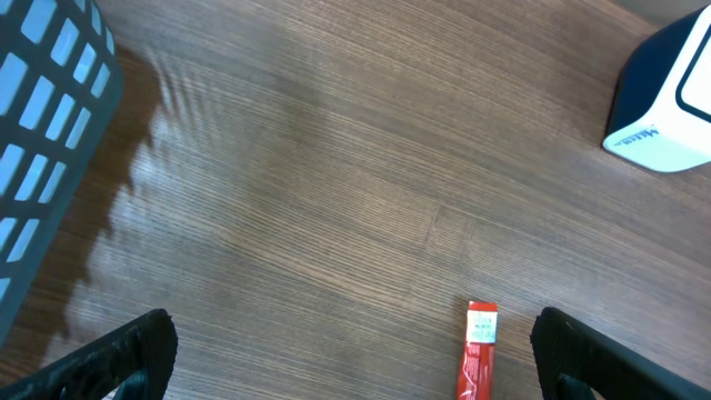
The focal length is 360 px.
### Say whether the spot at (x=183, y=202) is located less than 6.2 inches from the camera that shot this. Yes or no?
no

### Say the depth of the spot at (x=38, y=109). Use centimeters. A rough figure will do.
18 centimeters

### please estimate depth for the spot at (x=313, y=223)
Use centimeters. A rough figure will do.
30 centimeters

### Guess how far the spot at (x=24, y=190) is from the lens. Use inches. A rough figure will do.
8 inches

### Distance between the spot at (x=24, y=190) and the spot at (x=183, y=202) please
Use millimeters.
98 millimeters

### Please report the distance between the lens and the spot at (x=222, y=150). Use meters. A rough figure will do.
0.29 meters

